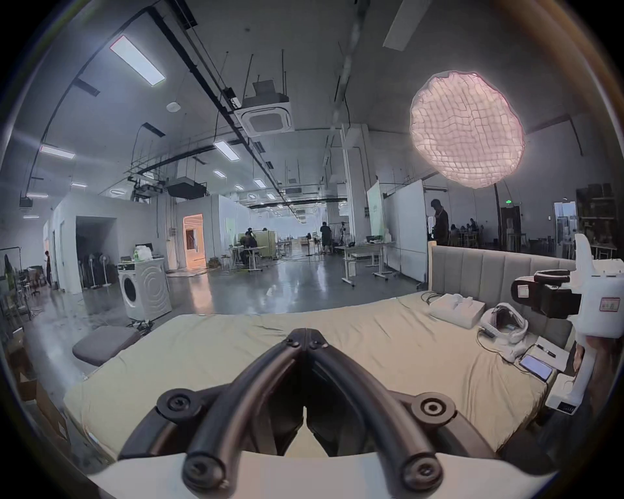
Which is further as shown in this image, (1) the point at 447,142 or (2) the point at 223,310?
(2) the point at 223,310

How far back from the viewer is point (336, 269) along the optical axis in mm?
5001

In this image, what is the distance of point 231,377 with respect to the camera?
0.54 meters

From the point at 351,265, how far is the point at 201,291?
343.6cm

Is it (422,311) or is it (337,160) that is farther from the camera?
(337,160)

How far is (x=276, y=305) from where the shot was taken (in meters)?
2.72

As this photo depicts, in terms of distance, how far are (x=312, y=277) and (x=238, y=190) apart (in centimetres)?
560.0

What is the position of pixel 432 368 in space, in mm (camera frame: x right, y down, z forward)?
(427, 422, 480)

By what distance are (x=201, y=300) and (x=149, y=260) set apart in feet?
4.48

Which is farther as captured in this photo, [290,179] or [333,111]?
[290,179]

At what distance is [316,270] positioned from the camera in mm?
5122

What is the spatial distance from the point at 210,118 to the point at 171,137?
1.83m

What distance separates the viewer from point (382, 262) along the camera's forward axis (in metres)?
4.02

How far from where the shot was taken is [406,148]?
252.09 inches

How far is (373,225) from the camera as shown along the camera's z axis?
460.7 cm

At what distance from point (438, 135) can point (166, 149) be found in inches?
321.19

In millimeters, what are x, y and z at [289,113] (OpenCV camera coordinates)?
(-417, -2521, 2783)

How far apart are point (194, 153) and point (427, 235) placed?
595.0 centimetres

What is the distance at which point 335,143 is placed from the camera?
21.219ft

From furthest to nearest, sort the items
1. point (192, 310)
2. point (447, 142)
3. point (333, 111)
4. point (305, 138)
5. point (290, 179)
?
point (290, 179)
point (305, 138)
point (333, 111)
point (192, 310)
point (447, 142)

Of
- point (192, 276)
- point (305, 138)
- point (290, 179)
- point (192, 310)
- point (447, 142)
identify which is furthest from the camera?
point (290, 179)

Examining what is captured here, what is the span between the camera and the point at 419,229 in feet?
9.30

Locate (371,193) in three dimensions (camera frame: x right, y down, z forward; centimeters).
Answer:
(153.5, -147.7, 449.4)
